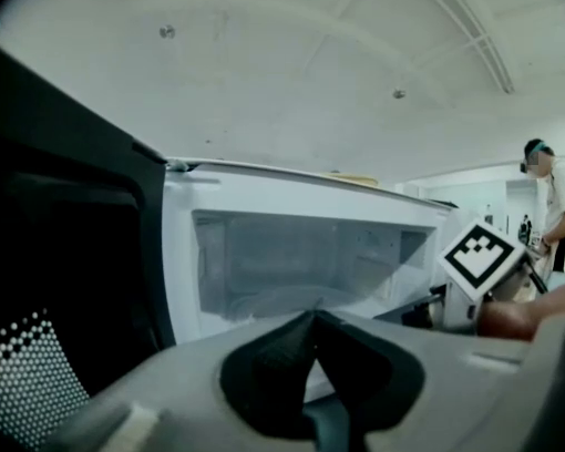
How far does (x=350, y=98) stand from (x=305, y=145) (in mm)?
1863

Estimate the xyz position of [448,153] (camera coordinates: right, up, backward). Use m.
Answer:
(2.971, 1.388, -2.039)

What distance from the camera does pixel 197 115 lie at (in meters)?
3.11

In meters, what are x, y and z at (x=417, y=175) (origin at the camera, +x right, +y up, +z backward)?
(2.753, 1.085, -2.731)

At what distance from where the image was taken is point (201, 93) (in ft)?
8.49

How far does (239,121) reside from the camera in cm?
348.6

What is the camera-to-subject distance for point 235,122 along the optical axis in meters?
3.51

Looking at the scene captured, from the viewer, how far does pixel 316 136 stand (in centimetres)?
388.7

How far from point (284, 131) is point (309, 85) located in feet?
4.64

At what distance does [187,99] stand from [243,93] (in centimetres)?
107.6

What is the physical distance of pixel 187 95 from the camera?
2.57m

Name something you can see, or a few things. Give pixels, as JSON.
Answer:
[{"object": "dark door", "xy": [48, 279]}]

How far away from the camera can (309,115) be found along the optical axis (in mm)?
3241

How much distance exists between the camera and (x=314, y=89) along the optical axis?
2.56 m
